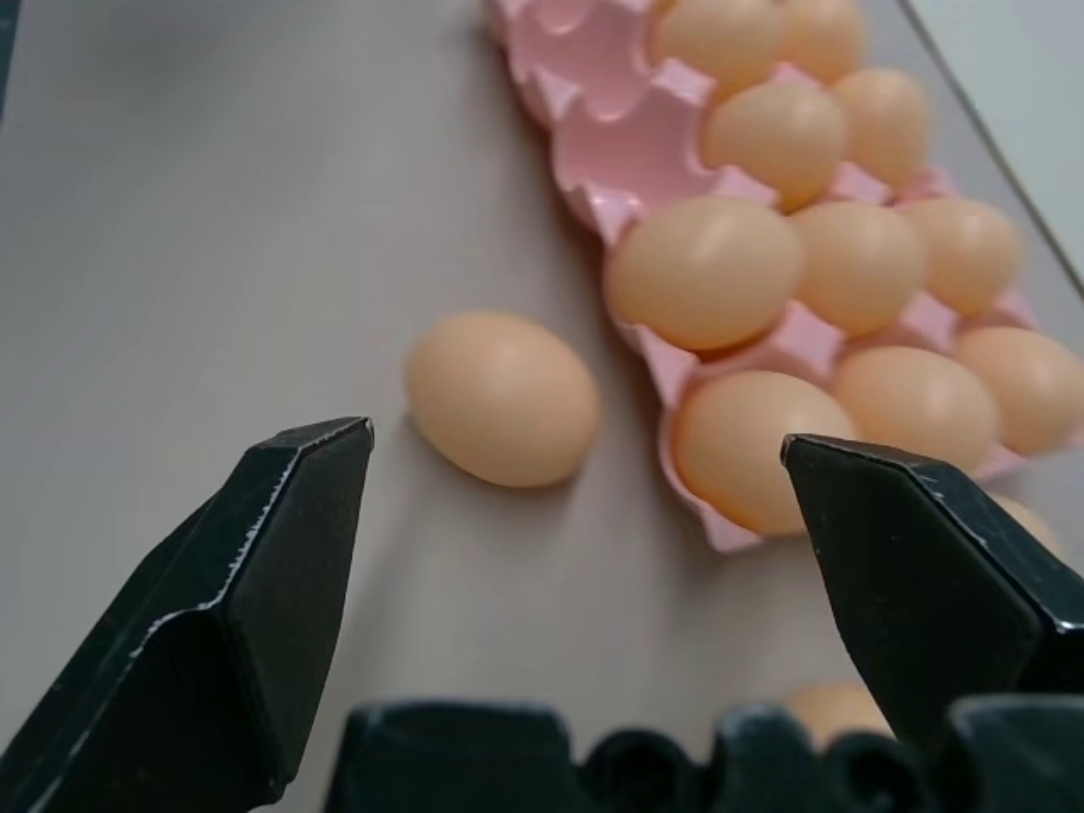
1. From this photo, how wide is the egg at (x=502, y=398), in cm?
4.9 centimetres
